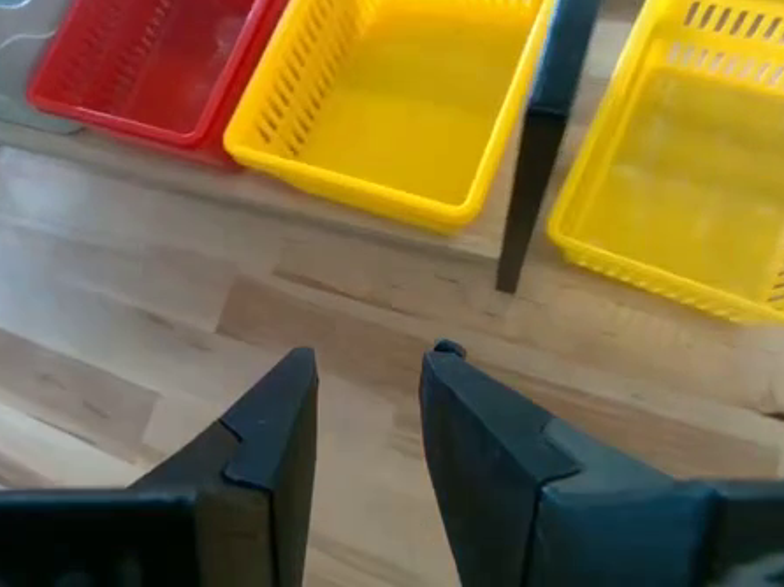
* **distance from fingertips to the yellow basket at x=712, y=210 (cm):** 26.8
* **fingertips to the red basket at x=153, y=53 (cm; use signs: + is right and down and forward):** [-11.4, -5.9, +28.0]
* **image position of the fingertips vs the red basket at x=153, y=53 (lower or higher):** lower
